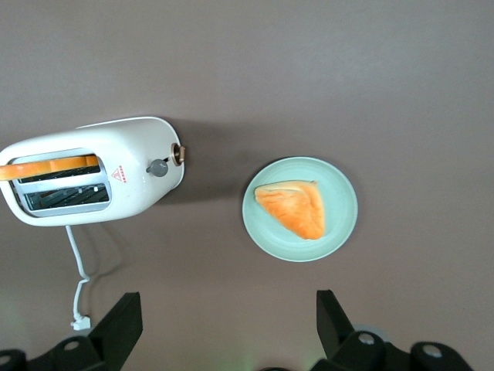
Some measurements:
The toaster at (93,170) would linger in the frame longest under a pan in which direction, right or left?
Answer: left
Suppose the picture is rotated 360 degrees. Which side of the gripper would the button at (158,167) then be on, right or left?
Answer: left
